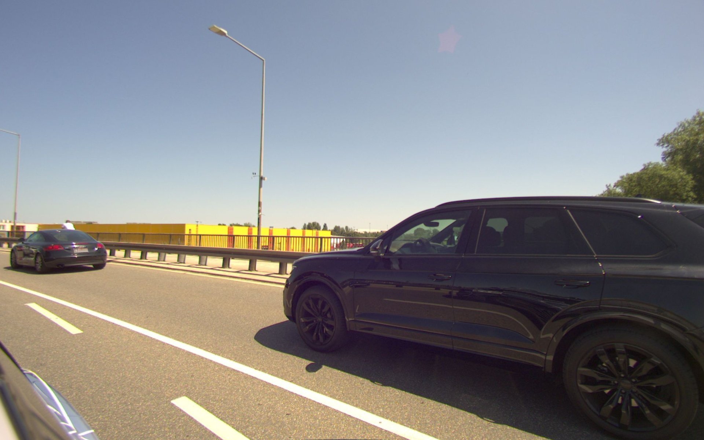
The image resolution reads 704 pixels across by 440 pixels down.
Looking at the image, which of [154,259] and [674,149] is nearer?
[154,259]

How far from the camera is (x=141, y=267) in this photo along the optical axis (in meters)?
13.1

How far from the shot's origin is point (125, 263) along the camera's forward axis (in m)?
14.0

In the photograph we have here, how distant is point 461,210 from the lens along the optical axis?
11.7ft

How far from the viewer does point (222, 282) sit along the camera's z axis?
9612 mm

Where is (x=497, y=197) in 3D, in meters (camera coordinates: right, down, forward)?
(1.35, -0.18, 3.27)

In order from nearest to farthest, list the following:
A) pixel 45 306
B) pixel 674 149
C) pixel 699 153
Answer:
1. pixel 45 306
2. pixel 699 153
3. pixel 674 149

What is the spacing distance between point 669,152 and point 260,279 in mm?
93217

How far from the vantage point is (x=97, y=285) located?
30.0 feet

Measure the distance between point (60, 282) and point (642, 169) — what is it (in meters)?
86.2

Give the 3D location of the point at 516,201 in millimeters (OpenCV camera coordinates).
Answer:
(1439, -142, 3096)

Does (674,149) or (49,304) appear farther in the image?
(674,149)

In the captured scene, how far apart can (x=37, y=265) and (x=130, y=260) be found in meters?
3.68

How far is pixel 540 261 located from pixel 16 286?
457 inches

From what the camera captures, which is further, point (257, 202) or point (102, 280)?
point (257, 202)

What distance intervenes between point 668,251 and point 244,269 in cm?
1101

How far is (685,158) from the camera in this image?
66500 mm

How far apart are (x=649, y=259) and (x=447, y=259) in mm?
1422

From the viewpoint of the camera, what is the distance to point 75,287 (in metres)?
8.89

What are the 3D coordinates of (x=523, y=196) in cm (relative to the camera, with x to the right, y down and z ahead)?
(154, -19, 318)

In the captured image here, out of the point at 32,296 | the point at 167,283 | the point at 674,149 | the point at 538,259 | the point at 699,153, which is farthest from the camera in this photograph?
the point at 674,149

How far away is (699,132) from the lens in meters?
72.0

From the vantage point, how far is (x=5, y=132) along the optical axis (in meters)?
28.3
